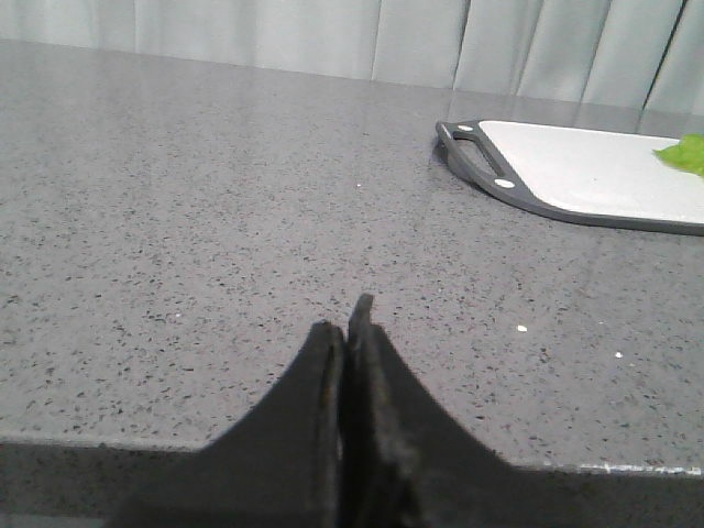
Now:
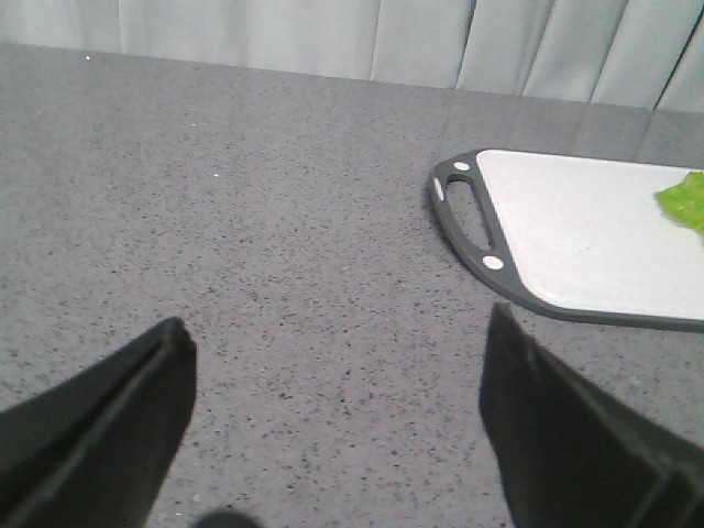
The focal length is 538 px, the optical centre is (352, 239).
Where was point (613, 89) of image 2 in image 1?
[601, 92]
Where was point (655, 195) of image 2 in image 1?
[654, 152]
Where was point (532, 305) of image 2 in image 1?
[547, 211]
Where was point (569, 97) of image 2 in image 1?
[561, 97]
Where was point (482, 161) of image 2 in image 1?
[484, 126]
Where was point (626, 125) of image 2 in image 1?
[618, 117]
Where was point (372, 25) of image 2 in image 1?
[373, 27]
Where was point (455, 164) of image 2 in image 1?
[459, 126]
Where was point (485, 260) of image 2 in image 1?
[496, 181]
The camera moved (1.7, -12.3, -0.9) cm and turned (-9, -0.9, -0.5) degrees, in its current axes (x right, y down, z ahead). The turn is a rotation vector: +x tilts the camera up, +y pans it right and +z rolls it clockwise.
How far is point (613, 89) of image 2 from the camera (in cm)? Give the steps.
Match in image 1: (601, 92)
Lens distortion: small
With the camera's turn undone = (601, 92) rotated by (9, 0.9, 0.5) degrees = (628, -3)
Disparity in y = -3 - 89 = -92 px
Pixels from centre = -3 - 239 = -242 px
Depth = (focal length * move down - pixels from centre * move ahead) / disparity = (538 * (-12.3) - (-242) * (-0.9)) / (-92) = (-6617.4 - 217.8) / (-92) = -6835.2 / (-92) = 74.3 cm
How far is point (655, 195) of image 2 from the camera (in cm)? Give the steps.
Match in image 1: (654, 152)
Lens distortion: small
With the camera's turn undone = (654, 152) rotated by (9, 0.9, 0.5) degrees = (678, 64)
Disparity in y = 64 - 195 = -131 px
Pixels from centre = 64 - 239 = -175 px
Depth = (focal length * move down - pixels from centre * move ahead) / disparity = (538 * (-12.3) - (-175) * (-0.9)) / (-131) = (-6617.4 - 157.5) / (-131) = -6774.9 / (-131) = 51.7 cm
